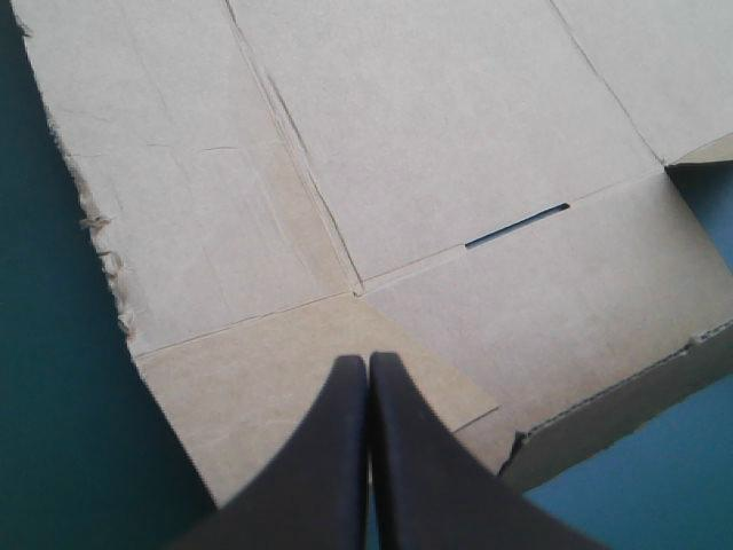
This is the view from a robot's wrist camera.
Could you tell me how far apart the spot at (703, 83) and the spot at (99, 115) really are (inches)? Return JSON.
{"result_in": 13.0}
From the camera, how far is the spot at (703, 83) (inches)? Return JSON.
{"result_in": 13.0}
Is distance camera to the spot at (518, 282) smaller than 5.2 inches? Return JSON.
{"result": false}
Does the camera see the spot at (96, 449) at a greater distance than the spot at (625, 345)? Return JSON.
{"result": false}
